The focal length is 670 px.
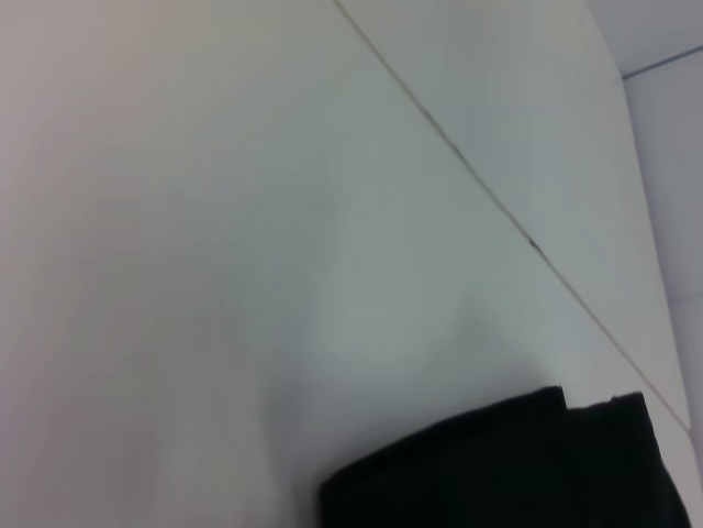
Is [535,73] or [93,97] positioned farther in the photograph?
[535,73]

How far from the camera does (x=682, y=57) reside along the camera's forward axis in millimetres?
962

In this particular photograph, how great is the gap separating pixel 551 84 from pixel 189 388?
1.742ft

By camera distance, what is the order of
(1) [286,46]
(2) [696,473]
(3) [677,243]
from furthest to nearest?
1. (3) [677,243]
2. (2) [696,473]
3. (1) [286,46]

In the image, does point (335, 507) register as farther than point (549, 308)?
No

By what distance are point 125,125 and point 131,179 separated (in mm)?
15

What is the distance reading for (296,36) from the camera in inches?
10.06

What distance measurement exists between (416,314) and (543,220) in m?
0.228

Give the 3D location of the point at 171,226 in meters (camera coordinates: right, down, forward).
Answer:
(-0.045, -0.011, 0.176)

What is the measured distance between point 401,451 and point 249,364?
0.260 ft

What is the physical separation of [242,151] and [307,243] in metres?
0.038

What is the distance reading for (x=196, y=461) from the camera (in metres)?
0.162

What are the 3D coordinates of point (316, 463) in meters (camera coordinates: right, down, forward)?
(-0.008, 0.058, 0.199)

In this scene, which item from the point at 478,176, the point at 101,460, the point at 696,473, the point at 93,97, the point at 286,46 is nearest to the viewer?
the point at 101,460

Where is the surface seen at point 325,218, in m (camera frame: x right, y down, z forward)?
(-0.006, -0.018, 0.239)

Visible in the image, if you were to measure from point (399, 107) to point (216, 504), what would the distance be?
0.211 meters

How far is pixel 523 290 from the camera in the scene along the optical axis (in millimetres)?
400

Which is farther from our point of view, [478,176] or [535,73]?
[535,73]

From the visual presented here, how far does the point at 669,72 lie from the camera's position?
0.968 m

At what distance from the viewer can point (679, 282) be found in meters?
0.853

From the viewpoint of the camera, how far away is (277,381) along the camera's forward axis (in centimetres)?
19.5

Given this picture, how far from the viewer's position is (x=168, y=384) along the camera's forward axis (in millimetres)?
162

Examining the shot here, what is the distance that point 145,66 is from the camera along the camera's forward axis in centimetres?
18.4
